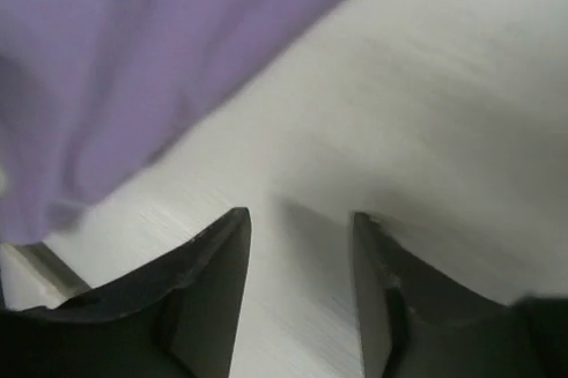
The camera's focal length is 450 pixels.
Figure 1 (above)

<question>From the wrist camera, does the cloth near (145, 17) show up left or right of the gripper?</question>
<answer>left</answer>
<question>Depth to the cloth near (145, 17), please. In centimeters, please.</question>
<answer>18.2 cm</answer>
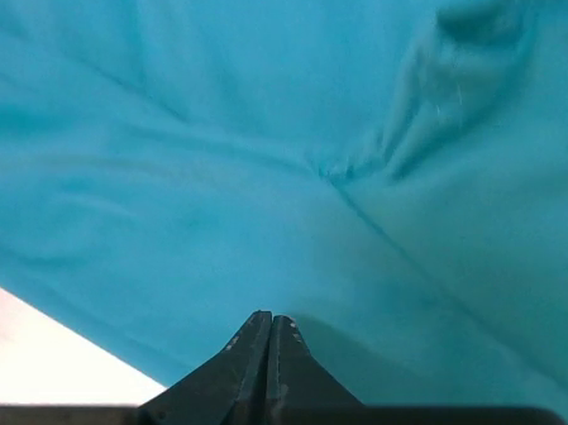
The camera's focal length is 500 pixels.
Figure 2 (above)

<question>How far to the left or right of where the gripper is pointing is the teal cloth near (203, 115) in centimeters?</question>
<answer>left 2.4 cm</answer>
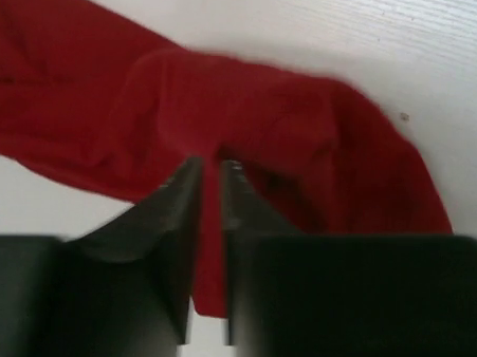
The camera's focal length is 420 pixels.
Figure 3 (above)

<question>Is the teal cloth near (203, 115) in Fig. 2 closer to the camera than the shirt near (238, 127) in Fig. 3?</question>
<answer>yes</answer>
